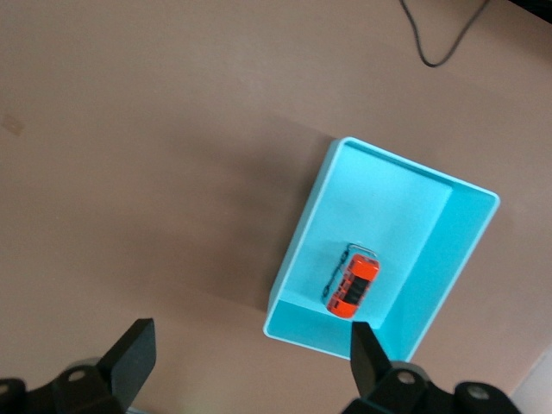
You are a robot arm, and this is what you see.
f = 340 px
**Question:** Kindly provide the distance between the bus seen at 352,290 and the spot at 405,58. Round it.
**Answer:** 0.37 meters

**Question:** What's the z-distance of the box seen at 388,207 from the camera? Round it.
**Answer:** 0.56 meters

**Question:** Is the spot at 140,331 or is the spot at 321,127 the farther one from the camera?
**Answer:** the spot at 321,127

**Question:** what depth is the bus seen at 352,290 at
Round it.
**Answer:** 0.54 meters

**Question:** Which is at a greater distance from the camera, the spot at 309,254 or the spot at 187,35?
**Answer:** the spot at 309,254

